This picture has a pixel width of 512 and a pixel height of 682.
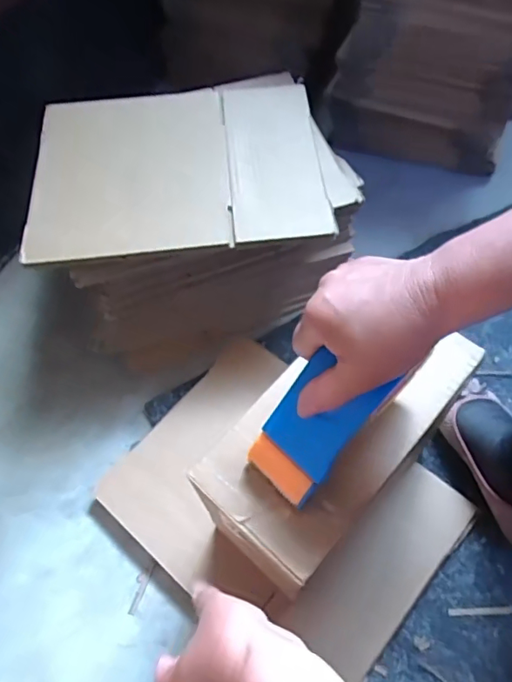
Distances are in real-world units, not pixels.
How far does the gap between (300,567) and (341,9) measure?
0.806 m

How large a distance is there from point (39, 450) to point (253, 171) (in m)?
0.479

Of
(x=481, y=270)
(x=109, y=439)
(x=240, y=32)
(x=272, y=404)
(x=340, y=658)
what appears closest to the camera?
(x=481, y=270)

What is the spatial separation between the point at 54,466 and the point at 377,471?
18.53 inches

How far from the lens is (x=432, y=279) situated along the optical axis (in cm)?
30.8

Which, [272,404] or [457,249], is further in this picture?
[272,404]

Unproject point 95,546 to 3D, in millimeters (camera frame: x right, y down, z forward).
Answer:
(-200, 257, 649)

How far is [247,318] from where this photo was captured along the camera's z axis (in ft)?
2.643

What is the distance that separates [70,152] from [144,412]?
14.64 inches

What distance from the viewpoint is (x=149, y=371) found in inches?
30.67

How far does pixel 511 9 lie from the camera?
2.330 feet

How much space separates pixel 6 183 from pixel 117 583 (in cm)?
63.2

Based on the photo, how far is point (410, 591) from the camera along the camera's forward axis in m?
0.593

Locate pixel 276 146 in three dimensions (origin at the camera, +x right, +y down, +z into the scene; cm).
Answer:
(2.8, -26.7, 71.4)

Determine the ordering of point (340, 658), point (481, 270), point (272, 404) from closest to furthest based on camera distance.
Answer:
point (481, 270) < point (272, 404) < point (340, 658)

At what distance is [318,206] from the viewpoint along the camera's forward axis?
2.166ft

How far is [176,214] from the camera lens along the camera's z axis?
0.659m

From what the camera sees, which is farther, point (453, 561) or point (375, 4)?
point (375, 4)

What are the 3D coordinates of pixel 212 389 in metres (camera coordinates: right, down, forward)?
(-0.060, 0.067, 0.722)

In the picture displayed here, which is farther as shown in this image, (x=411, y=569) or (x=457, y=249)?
(x=411, y=569)

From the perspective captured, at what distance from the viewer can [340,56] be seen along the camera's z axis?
0.903m

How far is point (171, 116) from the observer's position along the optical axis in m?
0.766

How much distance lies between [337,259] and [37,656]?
2.099 ft
